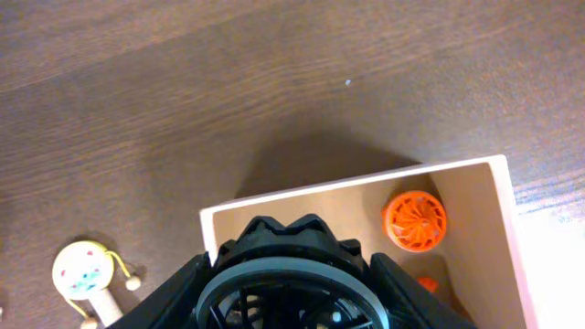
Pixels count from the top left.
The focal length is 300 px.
(1) Someone directly behind the camera, looking where it looks, wants to face the box @ (x=473, y=265). Should they turn left or right?
Solution: Right.
(2) If the two vertical halves of the frame changed places, would the orange disc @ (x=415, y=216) be found to the left of the centre line?
Solution: Yes.
